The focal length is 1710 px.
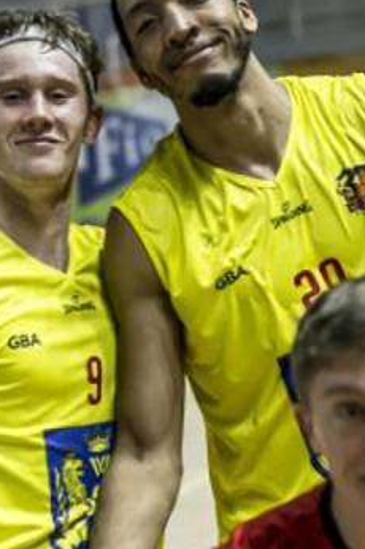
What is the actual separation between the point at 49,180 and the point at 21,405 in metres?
0.43

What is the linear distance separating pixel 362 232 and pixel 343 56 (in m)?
22.3

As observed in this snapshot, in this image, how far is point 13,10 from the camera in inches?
139

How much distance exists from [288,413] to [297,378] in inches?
35.6

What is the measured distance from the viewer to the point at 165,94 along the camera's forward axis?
11.2ft

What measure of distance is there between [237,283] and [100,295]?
278mm

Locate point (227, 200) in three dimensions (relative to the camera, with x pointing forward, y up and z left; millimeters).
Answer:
(3349, 143, -88)

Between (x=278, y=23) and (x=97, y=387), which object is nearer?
(x=97, y=387)

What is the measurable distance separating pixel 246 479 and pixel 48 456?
408 millimetres

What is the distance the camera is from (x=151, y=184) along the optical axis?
3.38 m

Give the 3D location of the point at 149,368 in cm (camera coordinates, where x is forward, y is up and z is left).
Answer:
(326, -18, 6)

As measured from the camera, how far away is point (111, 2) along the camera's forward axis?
351 cm

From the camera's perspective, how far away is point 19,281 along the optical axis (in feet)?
10.7

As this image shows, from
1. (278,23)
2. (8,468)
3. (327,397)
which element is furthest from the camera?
(278,23)

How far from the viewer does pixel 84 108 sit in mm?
3346

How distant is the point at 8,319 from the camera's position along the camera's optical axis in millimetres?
3222

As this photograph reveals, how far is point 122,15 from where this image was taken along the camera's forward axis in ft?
11.2

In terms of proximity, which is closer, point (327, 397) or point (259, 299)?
point (327, 397)

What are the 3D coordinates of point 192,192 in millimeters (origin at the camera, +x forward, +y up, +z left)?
(3364, 159, -20)

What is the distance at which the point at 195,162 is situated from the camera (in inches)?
134

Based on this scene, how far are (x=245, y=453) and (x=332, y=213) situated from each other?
1.62 ft

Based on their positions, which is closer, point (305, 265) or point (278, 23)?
point (305, 265)

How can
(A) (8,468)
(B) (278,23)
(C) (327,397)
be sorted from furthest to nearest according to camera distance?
(B) (278,23), (A) (8,468), (C) (327,397)
